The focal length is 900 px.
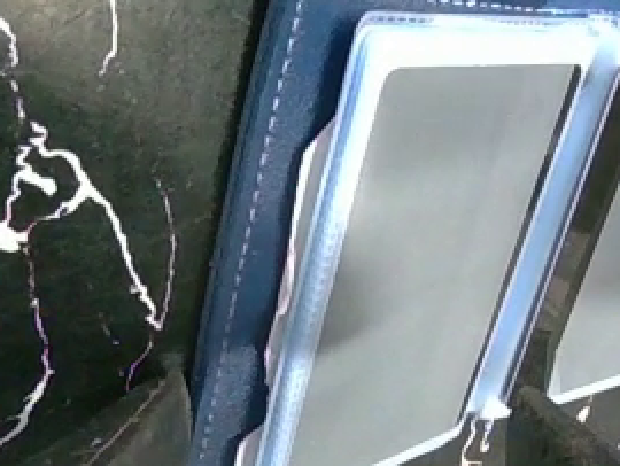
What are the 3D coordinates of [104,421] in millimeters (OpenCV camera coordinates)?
(-27, 25, 120)

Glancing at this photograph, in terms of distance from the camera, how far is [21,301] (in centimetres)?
12.2

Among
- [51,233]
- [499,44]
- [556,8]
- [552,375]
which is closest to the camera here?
[51,233]

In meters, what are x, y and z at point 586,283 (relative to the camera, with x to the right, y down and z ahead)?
(0.063, 0.011, 0.200)

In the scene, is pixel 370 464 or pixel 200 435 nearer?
pixel 200 435

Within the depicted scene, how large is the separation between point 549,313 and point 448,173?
6.2 cm

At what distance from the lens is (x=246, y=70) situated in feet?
0.42

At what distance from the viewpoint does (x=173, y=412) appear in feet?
0.45

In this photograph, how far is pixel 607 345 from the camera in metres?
0.22

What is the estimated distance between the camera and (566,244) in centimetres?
18.8

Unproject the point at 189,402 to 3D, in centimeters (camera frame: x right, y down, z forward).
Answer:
(-2.0, 2.8, 14.7)

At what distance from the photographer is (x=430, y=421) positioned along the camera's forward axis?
0.619 feet

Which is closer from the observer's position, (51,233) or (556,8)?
(51,233)

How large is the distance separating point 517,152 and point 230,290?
0.06 m

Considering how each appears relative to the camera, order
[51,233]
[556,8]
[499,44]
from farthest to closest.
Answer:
[556,8]
[499,44]
[51,233]

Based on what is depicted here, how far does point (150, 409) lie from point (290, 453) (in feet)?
0.14

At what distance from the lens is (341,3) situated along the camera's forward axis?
0.13 metres

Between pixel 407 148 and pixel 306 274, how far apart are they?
1.00 inches

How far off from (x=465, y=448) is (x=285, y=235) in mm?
118

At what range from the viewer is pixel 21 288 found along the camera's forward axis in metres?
0.12

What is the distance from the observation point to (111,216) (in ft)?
0.41

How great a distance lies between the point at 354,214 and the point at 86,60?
0.05m
